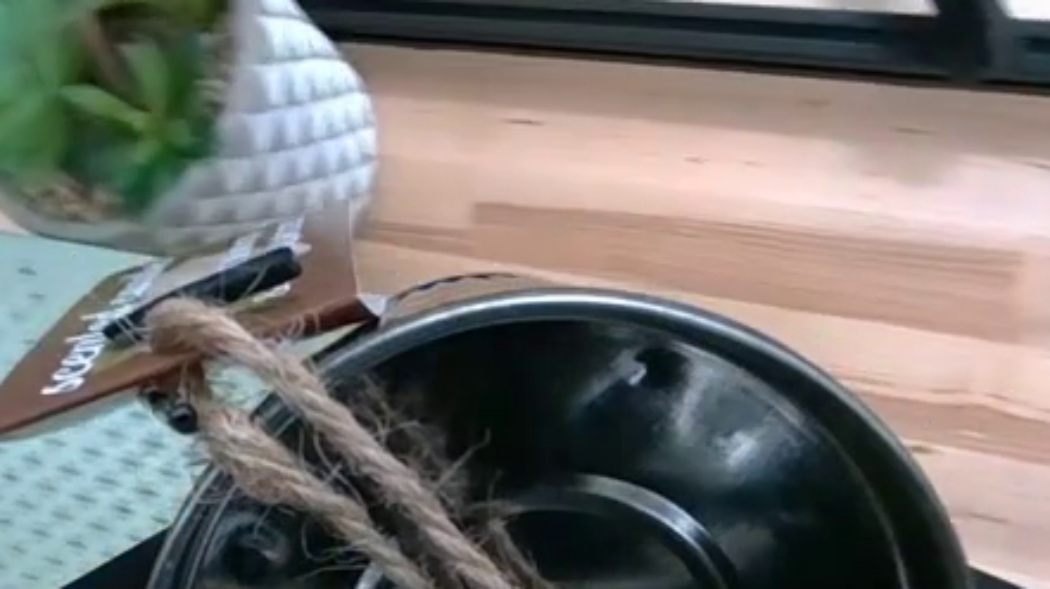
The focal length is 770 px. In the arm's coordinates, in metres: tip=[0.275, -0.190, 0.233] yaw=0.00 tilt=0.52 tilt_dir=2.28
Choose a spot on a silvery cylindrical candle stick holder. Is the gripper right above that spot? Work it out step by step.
Silvery cylindrical candle stick holder: at (630, 542)
Spot straight below the gripper: (526, 536)
Error right in the image ≈ 0.017 m
Error up in the image ≈ 0.003 m
Image right, in the arm's axes = (cos(yaw), sin(yaw)) = (cos(0.00), sin(0.00)) = (1.000, 0.000)
Image up, in the arm's axes = (-sin(yaw), cos(yaw)) = (0.000, 1.000)
Move = error right × image right + error up × image up = 0.017 × (1.000, 0.000) + 0.003 × (0.000, 1.000) = (0.017, 0.003) m
New position = tip + move = (0.275, -0.190) + (0.017, 0.003) = (0.292, -0.187) m
Length of the move = √(0.017² + 0.003²) = 0.017 m
Lined up (within 0.02 m)? 0.017 < 0.02, so yes
